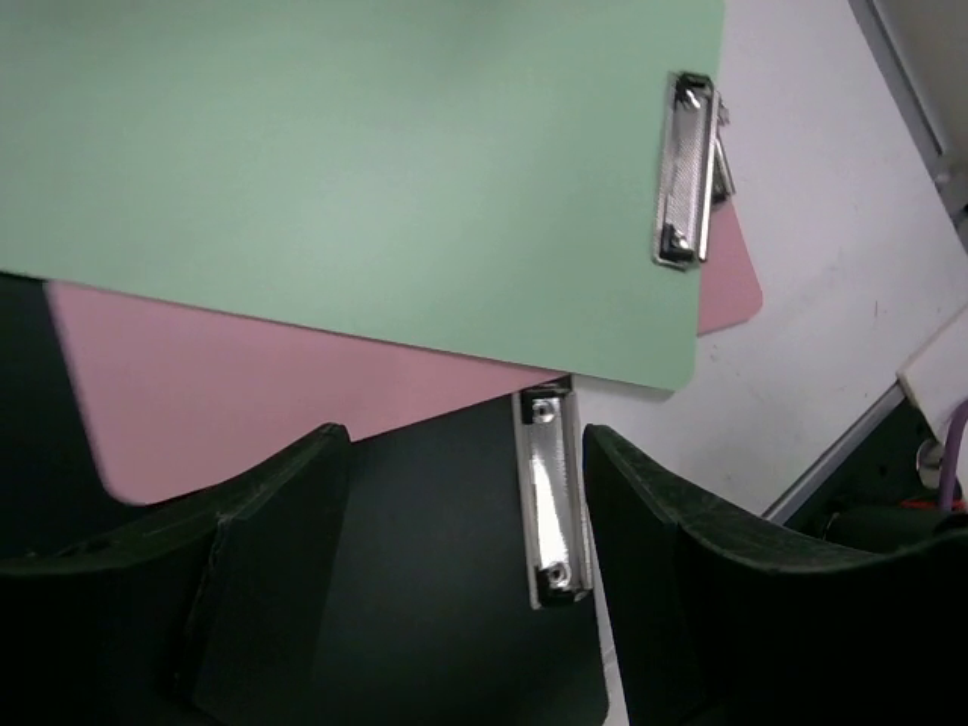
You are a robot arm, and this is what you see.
- To put the pink board at (192, 394) at the image centre by sliding the object itself, should it move left or right?
A. left
B. right
- B
- Should someone behind the camera, looking the same way, grab the pink board at (192, 394) with their right or left hand if they want to reach across their body?
A. left
B. right
- B
